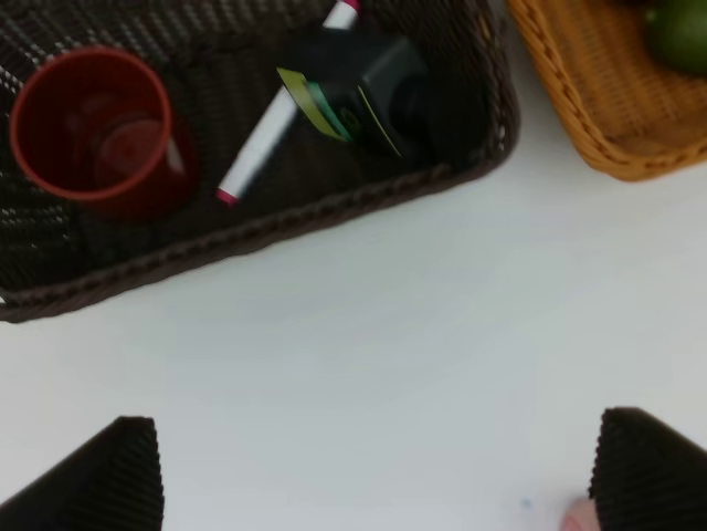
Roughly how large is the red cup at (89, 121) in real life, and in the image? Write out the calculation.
Actual span ≈ 9.9 cm
Endpoints: (57, 57), (139, 221)
Span in the image = √((139 − 57)² + (221 − 57)²) = 183 px
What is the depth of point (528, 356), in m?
0.42
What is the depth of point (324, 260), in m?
0.44
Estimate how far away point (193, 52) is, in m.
0.45
